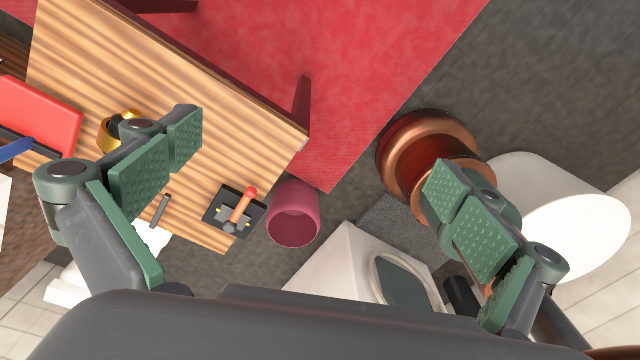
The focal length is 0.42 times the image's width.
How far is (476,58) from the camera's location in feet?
4.532

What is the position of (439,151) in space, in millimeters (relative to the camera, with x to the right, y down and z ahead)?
(514, -123, 1219)

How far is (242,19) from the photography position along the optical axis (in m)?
1.254

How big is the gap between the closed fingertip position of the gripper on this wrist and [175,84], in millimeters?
617

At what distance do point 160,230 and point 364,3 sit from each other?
4.983 ft

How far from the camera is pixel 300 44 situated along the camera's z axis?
131.0 centimetres

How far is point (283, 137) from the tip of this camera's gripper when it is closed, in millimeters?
566

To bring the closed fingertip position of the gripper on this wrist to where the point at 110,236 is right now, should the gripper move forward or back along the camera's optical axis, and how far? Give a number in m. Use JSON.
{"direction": "back", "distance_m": 0.099}

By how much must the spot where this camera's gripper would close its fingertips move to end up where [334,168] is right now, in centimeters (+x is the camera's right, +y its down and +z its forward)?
(8.3, -5.0, 148.1)

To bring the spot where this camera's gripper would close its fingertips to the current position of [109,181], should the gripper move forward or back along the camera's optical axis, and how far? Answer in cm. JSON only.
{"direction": "back", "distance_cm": 7.7}

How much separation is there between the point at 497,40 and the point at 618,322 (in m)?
1.584

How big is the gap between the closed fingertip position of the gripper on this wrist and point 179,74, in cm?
60.7

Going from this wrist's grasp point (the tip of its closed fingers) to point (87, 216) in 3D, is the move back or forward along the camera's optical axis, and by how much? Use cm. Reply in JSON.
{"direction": "back", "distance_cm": 9.1}

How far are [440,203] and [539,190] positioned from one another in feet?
4.971

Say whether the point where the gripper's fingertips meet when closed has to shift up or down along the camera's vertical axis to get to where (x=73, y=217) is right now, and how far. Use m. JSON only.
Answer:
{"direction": "down", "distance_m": 0.027}

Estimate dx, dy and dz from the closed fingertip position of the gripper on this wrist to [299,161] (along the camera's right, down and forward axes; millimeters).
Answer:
(-118, -89, 1453)

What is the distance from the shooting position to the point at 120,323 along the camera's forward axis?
0.038 m

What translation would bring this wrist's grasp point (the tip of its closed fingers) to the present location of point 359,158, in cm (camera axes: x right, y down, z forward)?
(22.9, -10.8, 148.2)

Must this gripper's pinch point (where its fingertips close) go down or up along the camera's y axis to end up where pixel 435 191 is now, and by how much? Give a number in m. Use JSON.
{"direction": "down", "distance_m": 0.024}

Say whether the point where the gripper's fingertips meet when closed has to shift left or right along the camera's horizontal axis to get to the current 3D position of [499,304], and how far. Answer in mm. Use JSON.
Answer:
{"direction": "right", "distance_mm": 51}
